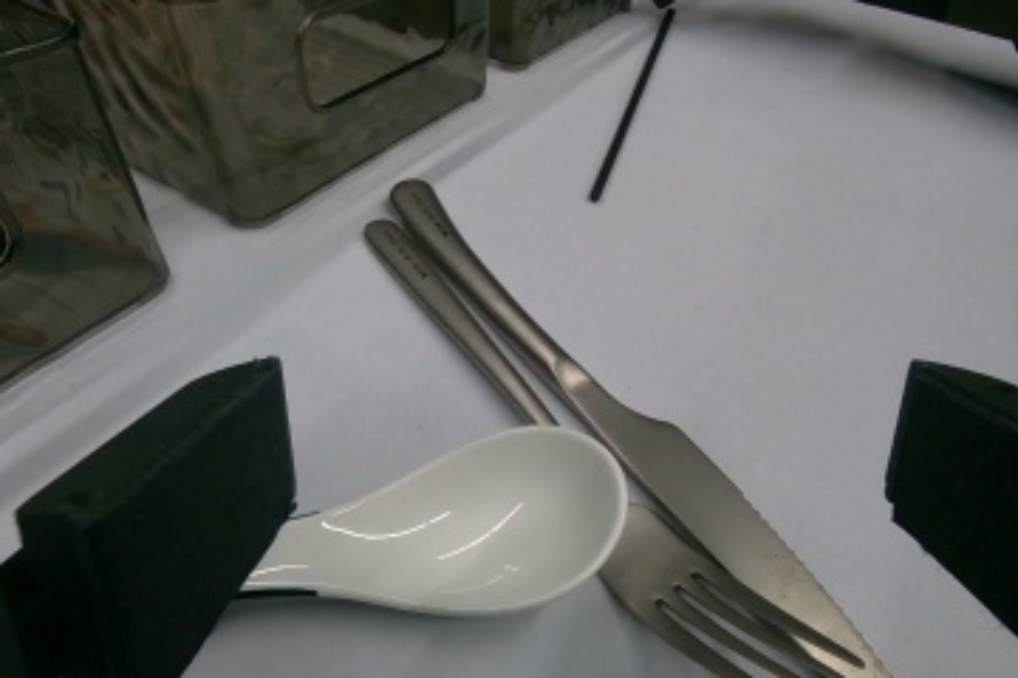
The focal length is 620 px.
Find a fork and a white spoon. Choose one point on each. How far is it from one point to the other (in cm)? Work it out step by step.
Fork: pixel (674, 586), depth ≈ 14.2 cm
White spoon: pixel (487, 532), depth ≈ 13.9 cm
Gap in the image plane ≈ 4.5 cm
Depth gap = 14.2 - 13.9 = 0.3 cm
Total distance = sqrt(gap in the image plane^2 + depth gap^2) = sqrt(4.5^2 + 0.3^2) = 4.5 cm
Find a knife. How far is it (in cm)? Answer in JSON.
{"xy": [677, 473], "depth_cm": 16.3}
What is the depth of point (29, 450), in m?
0.152
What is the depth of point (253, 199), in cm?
21.1
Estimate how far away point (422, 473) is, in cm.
14.6
